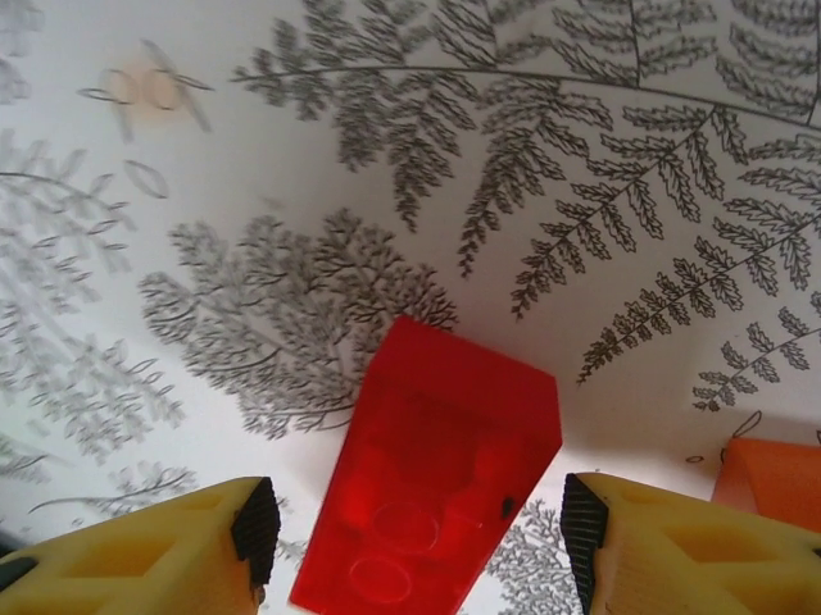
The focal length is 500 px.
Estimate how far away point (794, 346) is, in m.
0.085
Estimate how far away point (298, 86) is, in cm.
8.5
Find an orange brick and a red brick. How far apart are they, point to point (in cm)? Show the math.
Orange brick: pixel (771, 481), depth: about 8.7 cm
Red brick: pixel (430, 474), depth: about 8.3 cm
Difference across the image: about 6.0 cm
Depth difference = 8.7 - 8.3 = 0.4 cm
Straight-line distance = sqrt(difference across the image^2 + depth difference^2) = sqrt(6.0^2 + 0.4^2) = 6.0 cm
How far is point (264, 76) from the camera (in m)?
0.085
